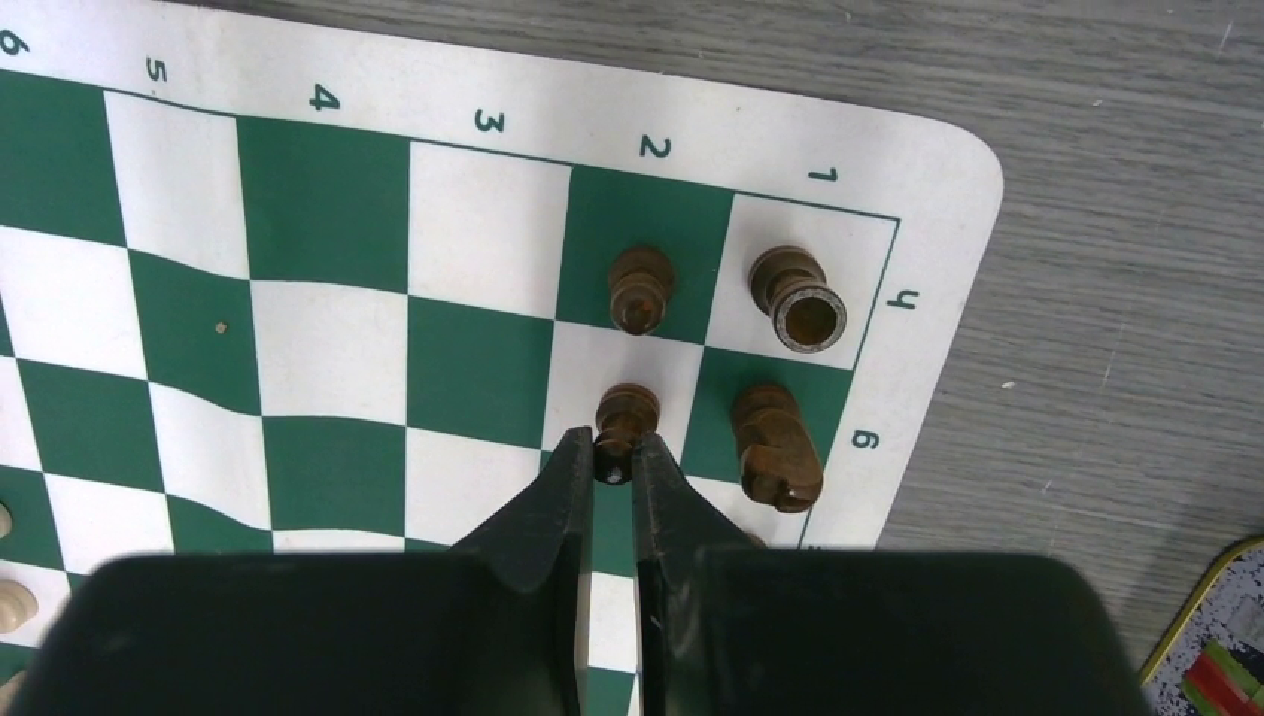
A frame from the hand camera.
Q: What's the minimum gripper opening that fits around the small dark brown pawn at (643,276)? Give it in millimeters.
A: 13 millimeters
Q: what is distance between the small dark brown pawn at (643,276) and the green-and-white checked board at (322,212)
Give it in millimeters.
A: 78 millimeters
